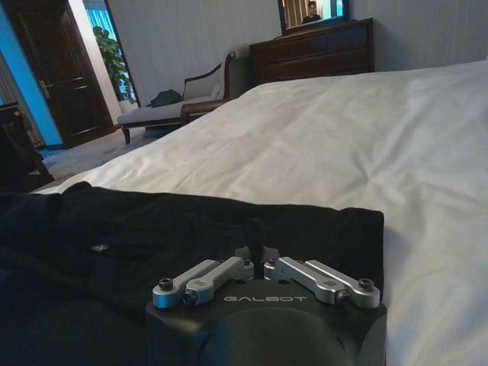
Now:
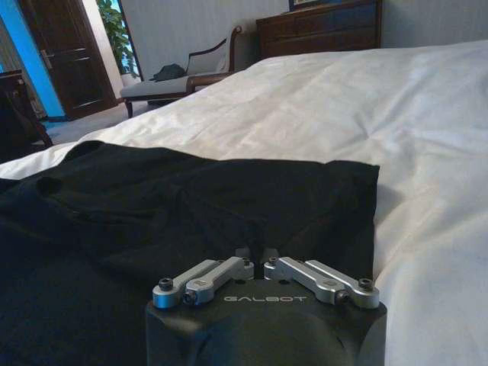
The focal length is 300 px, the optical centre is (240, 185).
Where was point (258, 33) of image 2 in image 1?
[252, 57]
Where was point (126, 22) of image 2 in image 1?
[123, 51]
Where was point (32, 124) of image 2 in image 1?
[28, 155]
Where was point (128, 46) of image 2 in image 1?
[125, 73]
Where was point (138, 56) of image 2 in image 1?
[135, 82]
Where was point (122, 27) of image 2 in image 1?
[119, 55]
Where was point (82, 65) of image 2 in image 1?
[80, 94]
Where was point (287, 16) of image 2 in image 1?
[280, 40]
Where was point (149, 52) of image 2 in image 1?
[146, 79]
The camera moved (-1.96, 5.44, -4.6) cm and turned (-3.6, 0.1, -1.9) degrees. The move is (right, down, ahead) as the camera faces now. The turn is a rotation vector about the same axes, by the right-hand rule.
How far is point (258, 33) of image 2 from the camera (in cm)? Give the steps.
In image 1: (252, 57)
Lens distortion: small
Corrected for the turn = (252, 57) rotated by (3.6, -0.1, 1.9) degrees = (257, 35)
Disparity in y = 35 − 33 = 2 px, too small to triangulate
Estimated depth ≈ 300.3 cm
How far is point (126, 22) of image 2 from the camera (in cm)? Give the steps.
In image 1: (123, 51)
Lens distortion: small
Corrected for the turn = (123, 51) rotated by (3.6, -0.1, 1.9) degrees = (124, 24)
Disparity in x = 124 − 126 = -2 px, too small to triangulate
Estimated depth ≈ 410.6 cm
